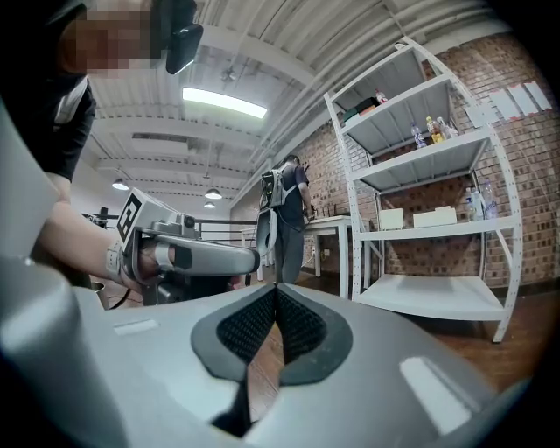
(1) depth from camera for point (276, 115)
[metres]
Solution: 2.060 m
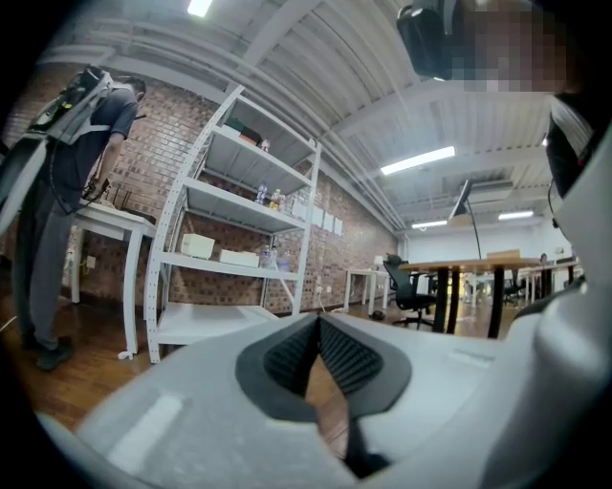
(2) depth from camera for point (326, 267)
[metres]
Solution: 2.171 m
